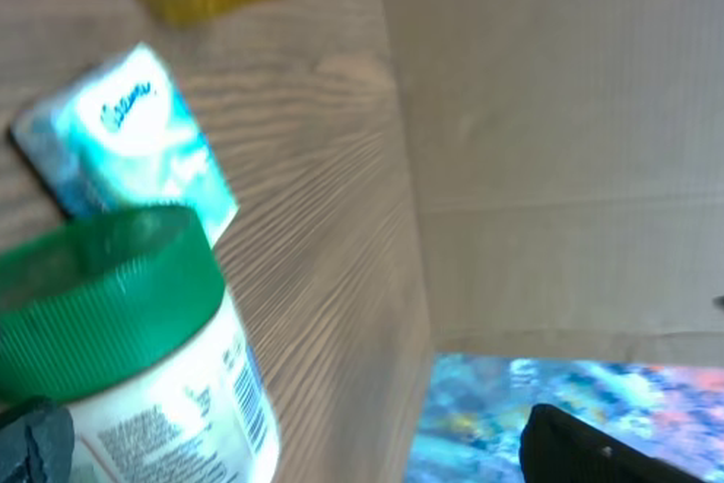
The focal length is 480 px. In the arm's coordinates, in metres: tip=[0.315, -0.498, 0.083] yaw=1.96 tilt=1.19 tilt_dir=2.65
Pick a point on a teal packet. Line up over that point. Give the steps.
Teal packet: at (110, 139)
Spot straight below the gripper: (165, 411)
Offset right in the picture ≈ 0.006 m (as if seen from straight overhead; perspective puts the point's pixel left of the landing spot)
Offset up in the picture ≈ 0.075 m
Picture right, in the arm's axes = (cos(yaw), sin(yaw)) = (cos(1.96), sin(1.96)) = (-0.379, 0.925)
Picture up, in the arm's axes = (-sin(yaw), cos(yaw)) = (-0.925, -0.379)
Move = offset right · picture right + offset up · picture up = 0.006 · (-0.379, 0.925) + 0.075 · (-0.925, -0.379) = (-0.072, -0.023) m
Goal = tip + move = (0.315, -0.498) + (-0.072, -0.023) = (0.243, -0.521) m
Distance to move = √((-0.072)² + (-0.023)²) = 0.076 m
Lined up to begin with (within 0.02 m)? 0.076 ≥ 0.02, so no
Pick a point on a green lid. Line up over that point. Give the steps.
Green lid: at (72, 313)
Spot straight below the gripper: (165, 411)
Offset right in the picture ≈ -0.020 m
Offset up in the picture ≈ 0.021 m
Picture right, in the arm's axes = (cos(yaw), sin(yaw)) = (cos(1.96), sin(1.96)) = (-0.379, 0.925)
Picture up, in the arm's axes = (-sin(yaw), cos(yaw)) = (-0.925, -0.379)
Move = offset right · picture right + offset up · picture up = -0.020 · (-0.379, 0.925) + 0.021 · (-0.925, -0.379) = (-0.012, -0.026) m
Goal = tip + move = (0.315, -0.498) + (-0.012, -0.026) = (0.303, -0.524) m
Distance to move = √((-0.012)² + (-0.026)²) = 0.029 m
Lined up to begin with (within 0.02 m)? 0.029 ≥ 0.02, so no
